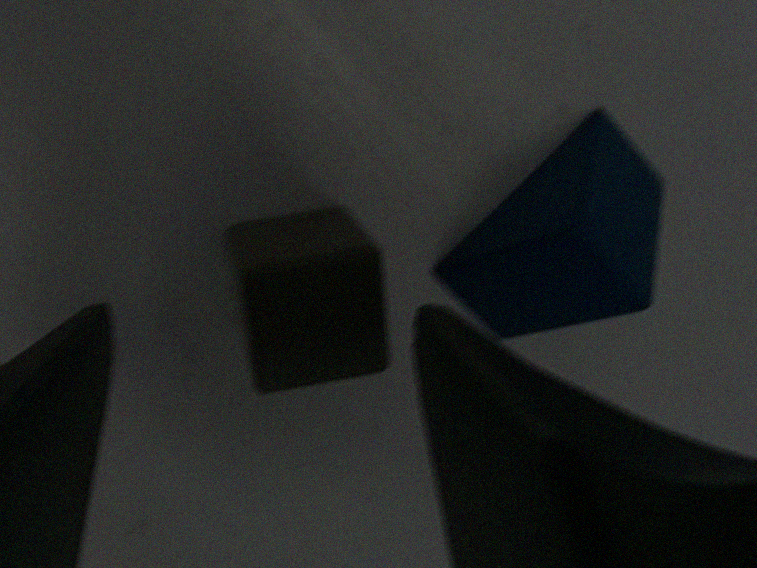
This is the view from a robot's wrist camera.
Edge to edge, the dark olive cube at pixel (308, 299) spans 1 inch.
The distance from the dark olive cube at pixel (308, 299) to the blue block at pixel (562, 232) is 2 inches.
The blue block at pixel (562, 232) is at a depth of 6 inches.
